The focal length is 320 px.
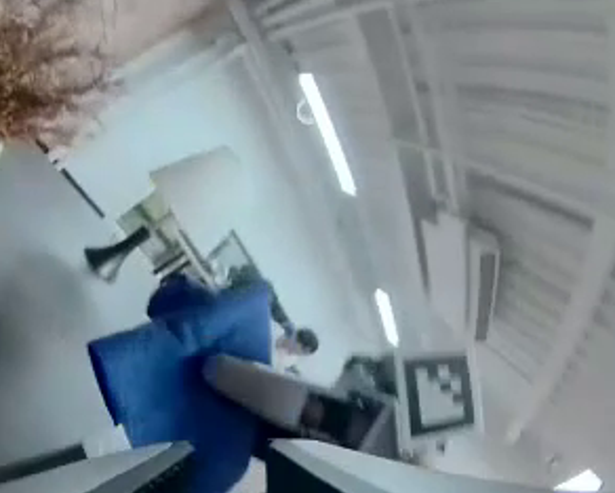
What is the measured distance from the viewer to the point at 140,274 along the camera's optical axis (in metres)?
0.826

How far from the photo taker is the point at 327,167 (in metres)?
3.927

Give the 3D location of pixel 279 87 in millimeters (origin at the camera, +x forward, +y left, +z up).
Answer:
(3215, 243, 1677)

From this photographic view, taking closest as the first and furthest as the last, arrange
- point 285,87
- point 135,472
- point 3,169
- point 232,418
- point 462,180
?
point 135,472, point 232,418, point 3,169, point 462,180, point 285,87

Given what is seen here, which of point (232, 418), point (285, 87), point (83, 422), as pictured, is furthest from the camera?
point (285, 87)

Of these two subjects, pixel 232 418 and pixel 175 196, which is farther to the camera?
pixel 175 196

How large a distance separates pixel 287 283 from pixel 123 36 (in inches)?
150.52

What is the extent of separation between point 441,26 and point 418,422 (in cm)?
250.7

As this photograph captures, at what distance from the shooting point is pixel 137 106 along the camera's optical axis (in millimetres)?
2931

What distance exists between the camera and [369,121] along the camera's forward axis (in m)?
3.028

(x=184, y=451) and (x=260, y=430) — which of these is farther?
(x=260, y=430)

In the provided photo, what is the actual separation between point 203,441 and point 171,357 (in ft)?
0.217

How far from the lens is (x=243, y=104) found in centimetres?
357.4

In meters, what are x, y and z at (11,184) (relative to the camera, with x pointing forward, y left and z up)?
(0.396, 0.497, 0.122)

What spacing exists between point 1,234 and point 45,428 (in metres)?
0.275

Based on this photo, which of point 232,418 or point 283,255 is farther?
point 283,255

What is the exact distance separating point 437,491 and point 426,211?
10.789ft

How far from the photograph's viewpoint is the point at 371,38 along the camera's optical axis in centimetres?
222.2

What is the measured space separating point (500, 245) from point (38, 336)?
10.599ft

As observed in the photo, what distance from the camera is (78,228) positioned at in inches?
23.20

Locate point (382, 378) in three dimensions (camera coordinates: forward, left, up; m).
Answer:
(0.201, -0.051, -0.084)

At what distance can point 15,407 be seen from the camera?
177 mm

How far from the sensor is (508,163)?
220.0cm
